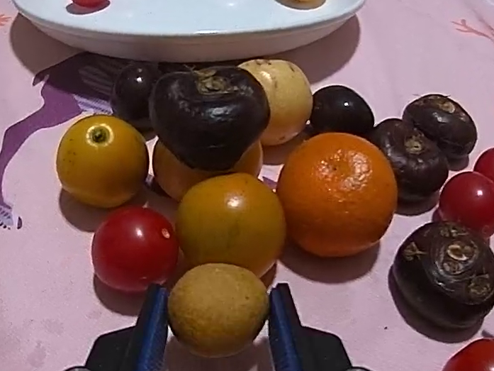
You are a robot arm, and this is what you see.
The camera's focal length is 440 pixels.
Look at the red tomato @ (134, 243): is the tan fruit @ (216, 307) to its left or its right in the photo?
Right
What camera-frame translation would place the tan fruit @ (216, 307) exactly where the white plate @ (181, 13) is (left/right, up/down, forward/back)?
Left by 25 mm, then up by 155 mm, then forward by 175 mm
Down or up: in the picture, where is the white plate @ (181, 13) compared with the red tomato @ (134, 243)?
Up
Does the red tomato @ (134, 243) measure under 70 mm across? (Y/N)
Y
